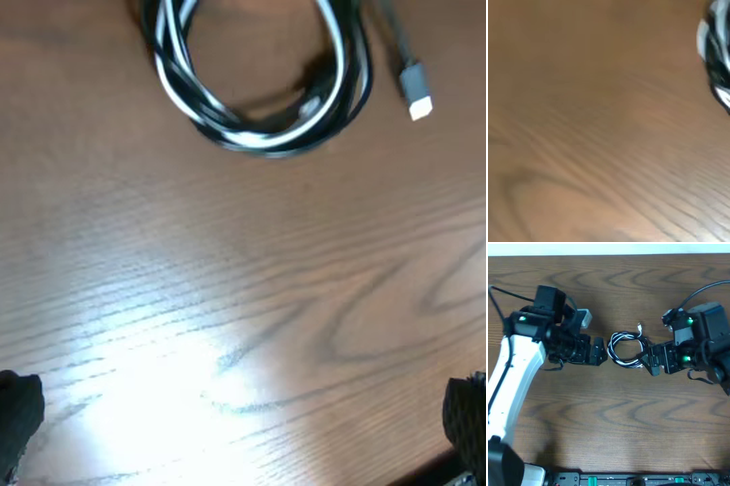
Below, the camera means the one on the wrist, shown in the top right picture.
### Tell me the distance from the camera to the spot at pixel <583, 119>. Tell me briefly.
14.9 in from the camera.

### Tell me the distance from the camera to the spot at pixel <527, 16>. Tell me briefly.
17.1 in from the camera.

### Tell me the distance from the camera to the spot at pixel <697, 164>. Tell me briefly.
12.3 in from the camera.

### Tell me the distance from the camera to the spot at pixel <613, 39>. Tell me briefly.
14.6 in from the camera.

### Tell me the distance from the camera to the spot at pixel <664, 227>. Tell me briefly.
12.6 in from the camera.

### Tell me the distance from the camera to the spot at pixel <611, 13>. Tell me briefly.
14.8 in from the camera.

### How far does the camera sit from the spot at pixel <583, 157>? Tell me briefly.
14.7 in or so.

